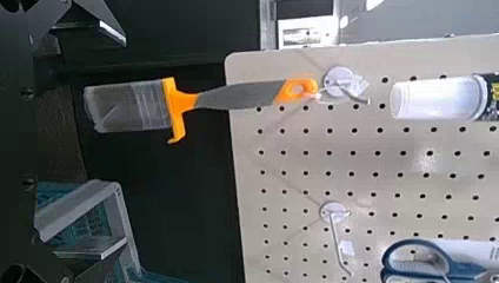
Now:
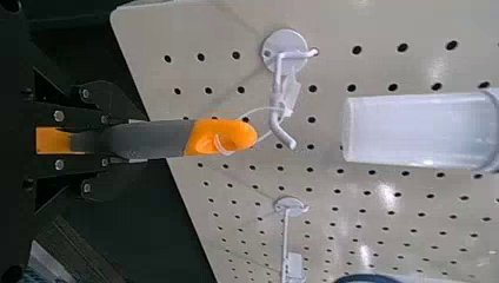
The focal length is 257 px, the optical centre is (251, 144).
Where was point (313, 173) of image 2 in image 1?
[354, 178]
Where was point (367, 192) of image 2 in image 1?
[397, 195]
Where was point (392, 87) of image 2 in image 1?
hidden
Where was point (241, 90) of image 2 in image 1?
[306, 108]
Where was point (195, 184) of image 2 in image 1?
[254, 192]
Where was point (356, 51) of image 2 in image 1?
[384, 80]
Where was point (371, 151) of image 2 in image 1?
[413, 106]
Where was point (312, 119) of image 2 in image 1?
[355, 130]
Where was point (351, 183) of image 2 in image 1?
[384, 186]
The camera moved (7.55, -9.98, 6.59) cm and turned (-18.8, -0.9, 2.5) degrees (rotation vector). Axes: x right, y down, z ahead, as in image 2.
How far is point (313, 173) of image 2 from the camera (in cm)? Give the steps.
Match in image 1: (354, 178)
Lens distortion: small
With the camera's turn undone = (354, 178) rotated by (18.8, 0.9, -2.5) degrees = (360, 88)
Disparity in y = 88 - 173 = -85 px
Pixels from centre = 88 - 144 = -56 px
Depth = (focal length * move down - pixels from centre * move ahead) / disparity = (257 * (-9.98) - (-56) * 6.59) / (-85) = (-2564.86 - (-369.04)) / (-85) = -2195.82 / (-85) = 25.8 cm
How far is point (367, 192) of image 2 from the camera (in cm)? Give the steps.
Match in image 1: (397, 195)
Lens distortion: small
With the camera's turn undone = (397, 195) rotated by (18.8, 0.9, -2.5) degrees = (402, 103)
Disparity in y = 103 - 192 = -89 px
Pixels from centre = 103 - 144 = -41 px
Depth = (focal length * move down - pixels from centre * move ahead) / disparity = (257 * (-9.98) - (-41) * 6.59) / (-89) = (-2564.86 - (-270.19)) / (-89) = -2294.67 / (-89) = 25.8 cm
